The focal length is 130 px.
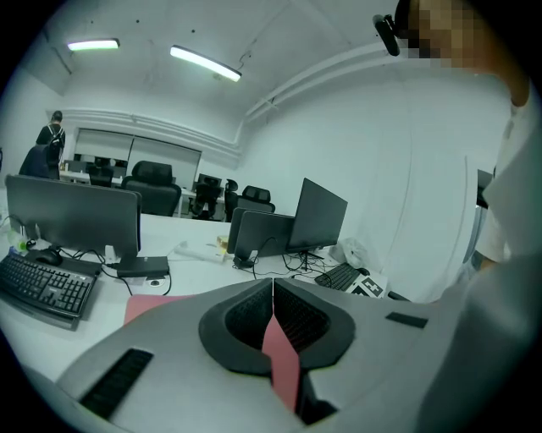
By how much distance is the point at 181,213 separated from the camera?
9.389ft

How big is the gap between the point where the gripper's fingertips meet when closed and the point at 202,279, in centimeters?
43.2

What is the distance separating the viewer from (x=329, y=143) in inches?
53.62

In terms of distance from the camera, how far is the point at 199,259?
512 mm

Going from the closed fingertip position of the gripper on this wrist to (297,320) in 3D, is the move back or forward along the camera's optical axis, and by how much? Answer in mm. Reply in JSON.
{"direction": "back", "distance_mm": 37}

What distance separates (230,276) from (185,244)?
26.2 cm

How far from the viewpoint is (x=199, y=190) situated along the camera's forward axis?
2319 millimetres

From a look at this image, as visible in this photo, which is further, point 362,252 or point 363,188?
point 363,188

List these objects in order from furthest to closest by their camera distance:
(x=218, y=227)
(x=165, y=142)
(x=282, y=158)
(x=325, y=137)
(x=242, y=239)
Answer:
(x=165, y=142), (x=282, y=158), (x=325, y=137), (x=218, y=227), (x=242, y=239)

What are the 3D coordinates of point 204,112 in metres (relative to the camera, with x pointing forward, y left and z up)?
(2.195, 1.516, 2.303)

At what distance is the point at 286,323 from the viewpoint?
0.273 ft

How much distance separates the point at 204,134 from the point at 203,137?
11.6cm

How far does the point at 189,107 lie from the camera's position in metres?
1.980

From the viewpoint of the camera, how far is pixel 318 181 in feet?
4.751

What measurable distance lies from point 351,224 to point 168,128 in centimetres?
357.0

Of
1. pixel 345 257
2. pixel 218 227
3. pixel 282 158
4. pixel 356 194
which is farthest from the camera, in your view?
pixel 282 158

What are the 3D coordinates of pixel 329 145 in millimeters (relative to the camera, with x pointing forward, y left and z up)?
(1354, -689, 844)

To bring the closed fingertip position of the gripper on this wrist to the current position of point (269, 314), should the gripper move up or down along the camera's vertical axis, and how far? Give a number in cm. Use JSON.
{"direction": "down", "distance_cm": 3.2}

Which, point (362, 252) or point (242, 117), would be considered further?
point (242, 117)

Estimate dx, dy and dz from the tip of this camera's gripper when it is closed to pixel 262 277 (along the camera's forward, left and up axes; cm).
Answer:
(41.2, 5.0, -21.7)

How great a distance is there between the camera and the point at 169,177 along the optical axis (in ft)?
2.804

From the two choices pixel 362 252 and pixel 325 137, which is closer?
pixel 362 252

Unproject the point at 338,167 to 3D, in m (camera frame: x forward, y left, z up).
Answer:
(1.266, -0.721, 0.527)

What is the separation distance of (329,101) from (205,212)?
2.904 metres

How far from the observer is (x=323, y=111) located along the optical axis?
4.669 feet

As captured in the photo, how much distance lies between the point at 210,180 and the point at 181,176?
47.32 inches

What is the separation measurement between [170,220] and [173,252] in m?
0.474
